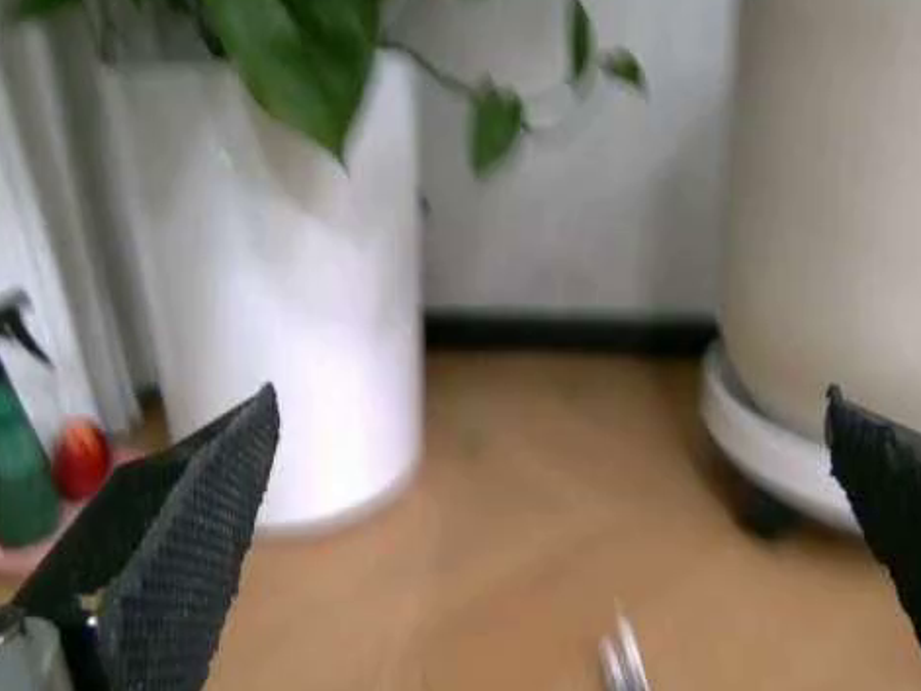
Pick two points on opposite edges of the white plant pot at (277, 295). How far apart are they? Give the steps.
Physical size: about 32.5 cm
Edge pixels: (145, 299), (417, 291)
Apparent size = sqrt((417 - 145)^2 + (299 - 291)^2) = 272 px
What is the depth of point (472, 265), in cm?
118.3
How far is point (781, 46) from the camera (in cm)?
64.0
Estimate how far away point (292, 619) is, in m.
0.689
